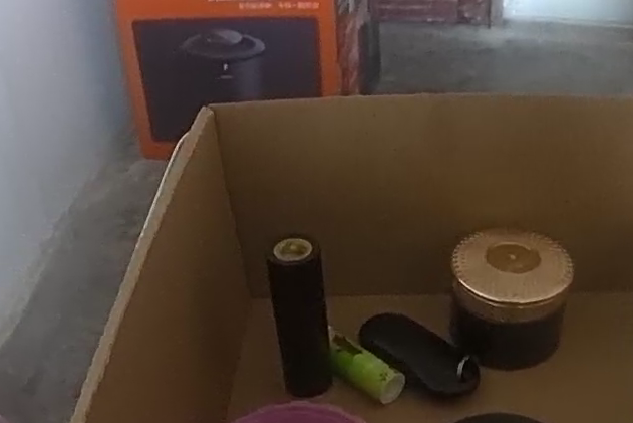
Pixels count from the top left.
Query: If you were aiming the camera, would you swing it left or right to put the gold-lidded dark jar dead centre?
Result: right
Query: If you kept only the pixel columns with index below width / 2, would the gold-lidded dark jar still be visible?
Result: no
